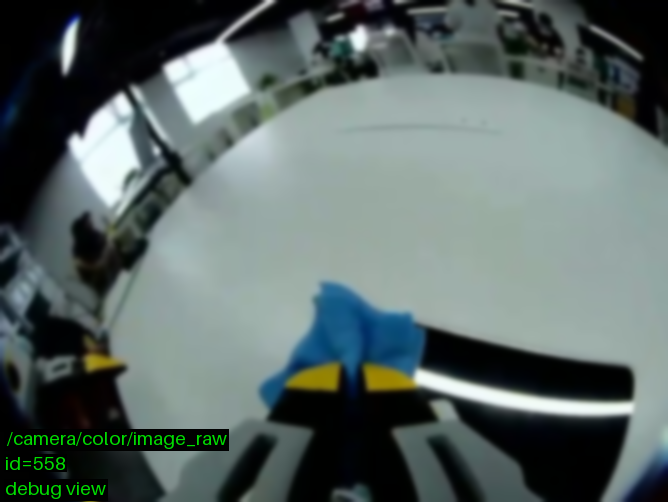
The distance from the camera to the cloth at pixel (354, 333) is 11 cm.
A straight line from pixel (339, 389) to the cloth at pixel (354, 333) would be 3 cm long.
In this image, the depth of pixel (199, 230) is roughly 34 cm.
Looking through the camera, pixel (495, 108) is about 31 cm away.
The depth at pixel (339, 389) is 8 cm.
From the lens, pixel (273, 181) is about 34 cm away.
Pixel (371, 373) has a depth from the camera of 9 cm.
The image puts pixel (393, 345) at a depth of 11 cm.
